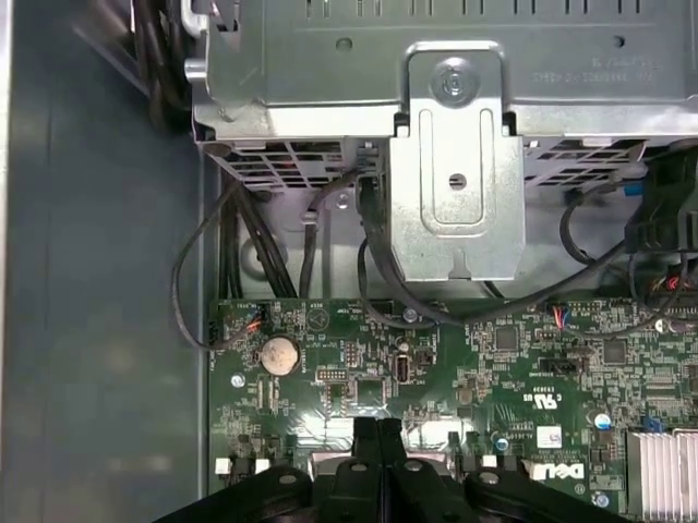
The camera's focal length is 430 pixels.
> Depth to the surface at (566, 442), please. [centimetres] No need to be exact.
I'd estimate 23 centimetres.
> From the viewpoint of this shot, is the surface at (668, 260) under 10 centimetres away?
nope
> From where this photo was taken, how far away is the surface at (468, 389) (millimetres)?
It's roughly 232 millimetres from the lens.
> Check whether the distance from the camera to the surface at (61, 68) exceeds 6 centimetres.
yep
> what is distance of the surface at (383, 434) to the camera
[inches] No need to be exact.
5 inches from the camera.
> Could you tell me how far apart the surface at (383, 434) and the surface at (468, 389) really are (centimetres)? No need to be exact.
They're about 11 centimetres apart.
